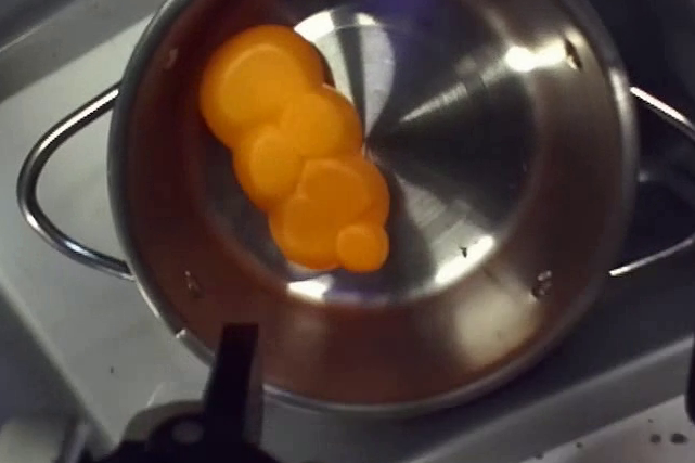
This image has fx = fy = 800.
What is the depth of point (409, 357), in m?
0.210
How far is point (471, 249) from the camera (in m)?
0.208
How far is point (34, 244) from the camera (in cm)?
25.7
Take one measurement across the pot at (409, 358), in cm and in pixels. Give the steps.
True size ≈ 12.3 cm
Edge pixels: (108, 156), (636, 156)
Apparent size = 636 − 108 = 528 px
